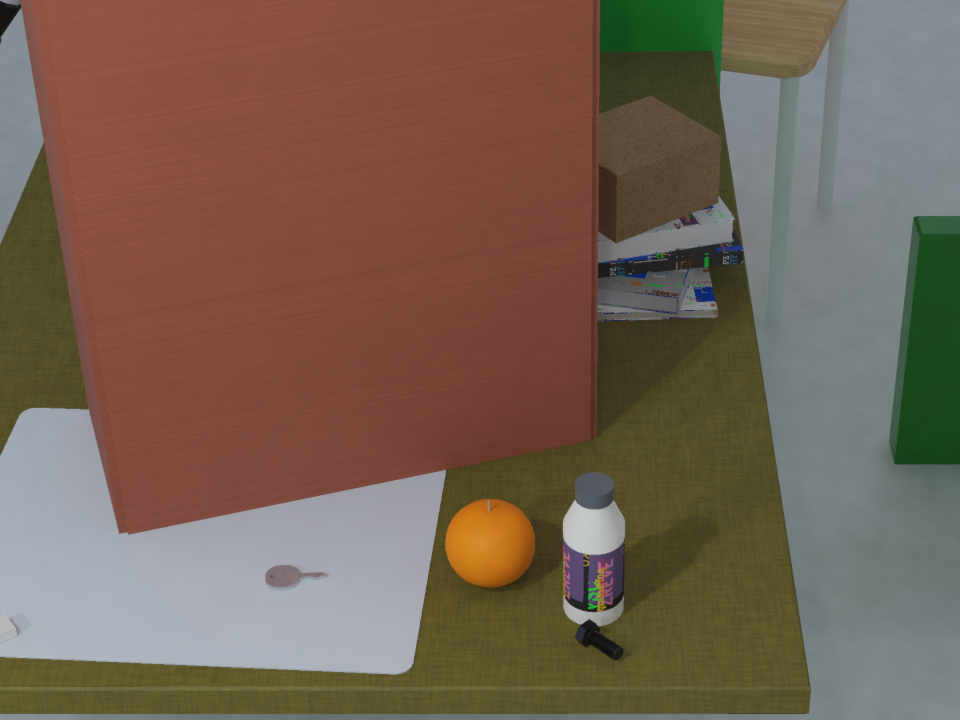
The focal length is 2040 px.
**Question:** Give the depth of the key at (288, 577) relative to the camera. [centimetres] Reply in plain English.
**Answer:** It's roughly 166 centimeters from the lens.

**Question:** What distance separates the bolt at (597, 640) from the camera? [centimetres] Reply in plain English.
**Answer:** About 158 centimeters from the camera.

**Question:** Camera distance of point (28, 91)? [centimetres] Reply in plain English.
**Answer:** That's 393 centimeters.

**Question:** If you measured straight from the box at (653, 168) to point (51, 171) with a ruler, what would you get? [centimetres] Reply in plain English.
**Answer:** Roughly 58 centimeters in a straight line.

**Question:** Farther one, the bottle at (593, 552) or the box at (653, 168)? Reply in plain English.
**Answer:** The box lies farther out.

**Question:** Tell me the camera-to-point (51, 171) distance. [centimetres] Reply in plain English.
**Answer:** That's 168 centimeters.

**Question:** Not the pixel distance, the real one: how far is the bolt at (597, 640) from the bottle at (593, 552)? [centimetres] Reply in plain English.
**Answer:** Approximately 7 centimeters.

